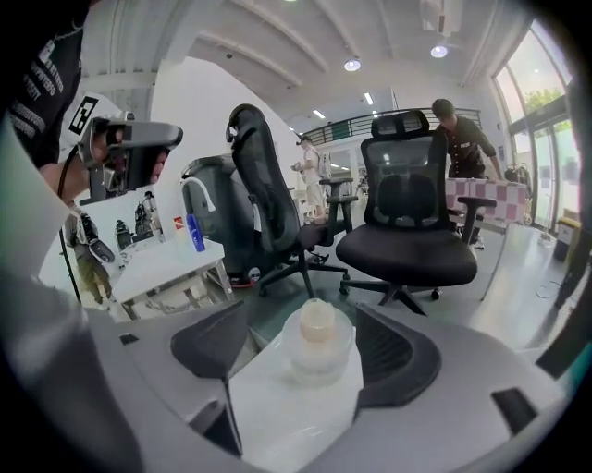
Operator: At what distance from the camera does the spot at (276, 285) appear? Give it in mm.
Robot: roughly 1086 mm
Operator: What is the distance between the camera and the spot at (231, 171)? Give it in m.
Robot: roughly 0.909 m
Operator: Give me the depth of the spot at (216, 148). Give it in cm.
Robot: roughly 186.1 cm
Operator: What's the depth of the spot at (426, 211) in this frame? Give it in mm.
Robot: roughly 592 mm
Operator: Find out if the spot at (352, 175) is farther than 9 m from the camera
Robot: no
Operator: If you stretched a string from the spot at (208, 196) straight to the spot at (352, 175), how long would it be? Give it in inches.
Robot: roughly 228.6 in
